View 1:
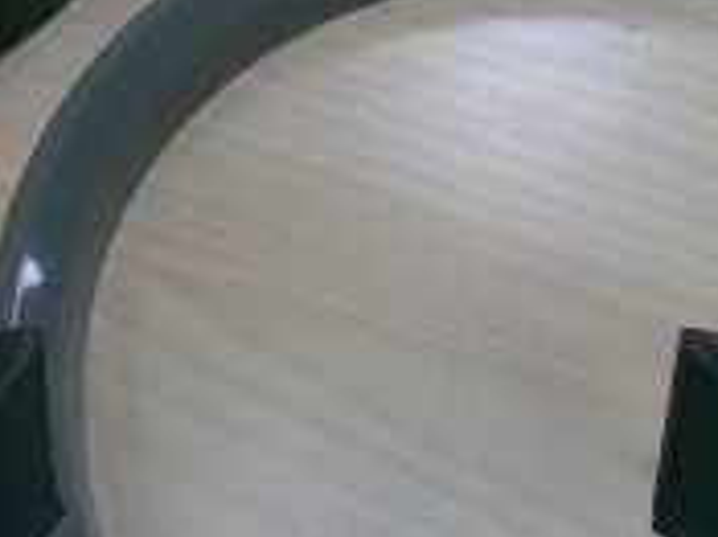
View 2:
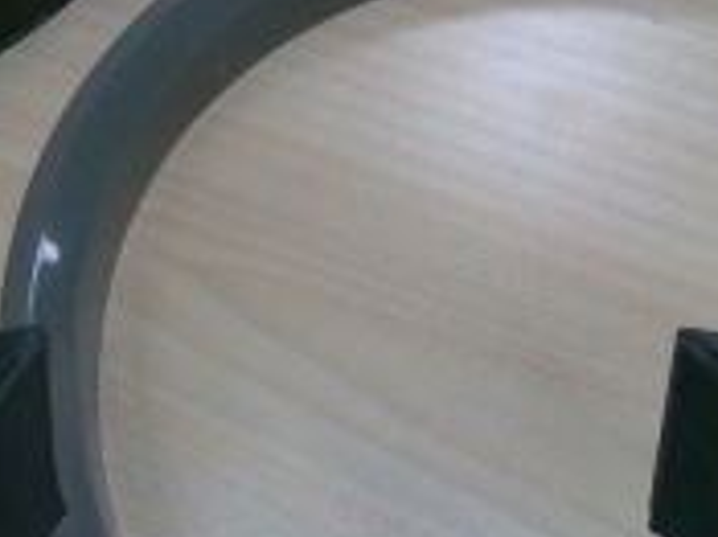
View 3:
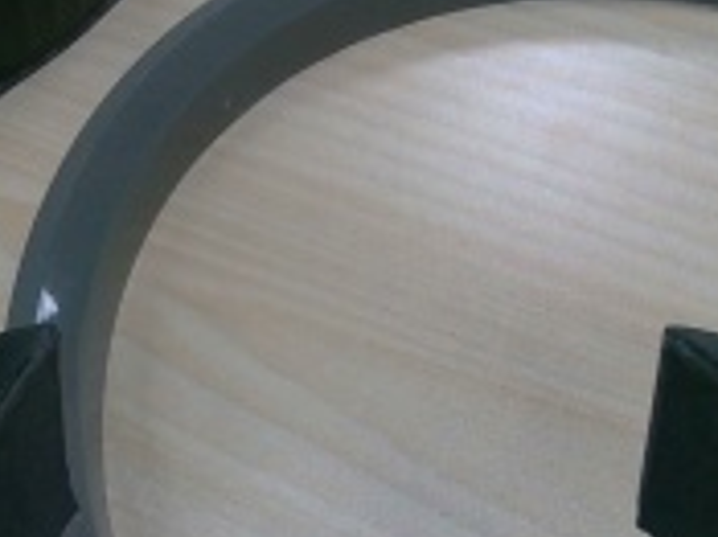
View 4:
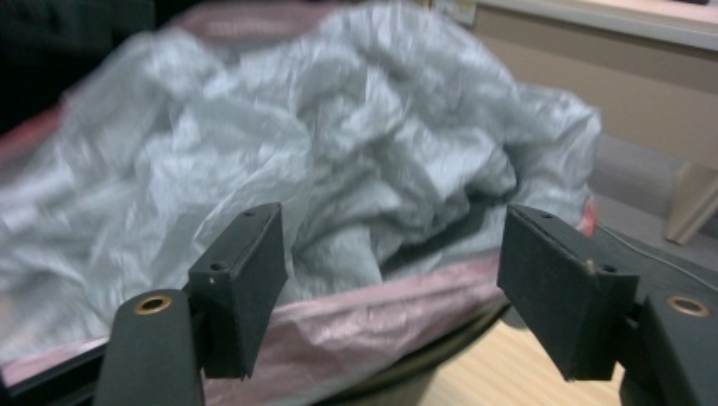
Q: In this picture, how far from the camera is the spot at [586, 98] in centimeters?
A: Somewhere near 136.7cm.
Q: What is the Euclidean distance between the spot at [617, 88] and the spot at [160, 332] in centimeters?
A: I get 160.9cm.
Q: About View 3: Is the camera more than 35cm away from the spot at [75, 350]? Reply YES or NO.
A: NO
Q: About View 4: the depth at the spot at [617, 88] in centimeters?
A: Somewhere near 129.0cm.
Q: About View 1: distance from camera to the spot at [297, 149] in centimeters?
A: The depth is 19.7cm.
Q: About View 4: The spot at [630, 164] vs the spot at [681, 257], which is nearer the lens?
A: The closer one is the spot at [681, 257].
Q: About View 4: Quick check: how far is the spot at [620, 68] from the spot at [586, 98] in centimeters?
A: Around 14.2cm, point to point.
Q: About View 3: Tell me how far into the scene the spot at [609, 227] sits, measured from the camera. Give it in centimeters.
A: The depth is 19.1cm.
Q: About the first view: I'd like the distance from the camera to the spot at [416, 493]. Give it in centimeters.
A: About 15.3cm.
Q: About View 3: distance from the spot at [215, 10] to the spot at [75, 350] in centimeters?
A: About 8.5cm, straight-line.
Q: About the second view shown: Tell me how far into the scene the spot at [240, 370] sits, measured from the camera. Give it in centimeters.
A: Roughly 16.0cm.
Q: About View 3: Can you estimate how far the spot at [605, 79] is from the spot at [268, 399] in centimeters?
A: About 11.6cm.
